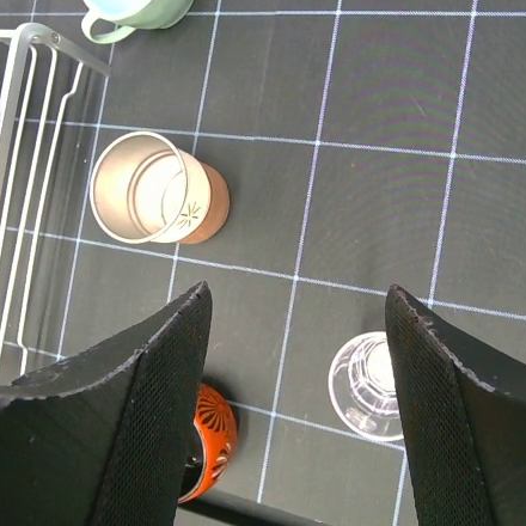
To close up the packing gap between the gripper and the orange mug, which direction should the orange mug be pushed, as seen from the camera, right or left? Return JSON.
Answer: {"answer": "right"}
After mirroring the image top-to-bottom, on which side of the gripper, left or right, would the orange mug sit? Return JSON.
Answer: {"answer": "left"}
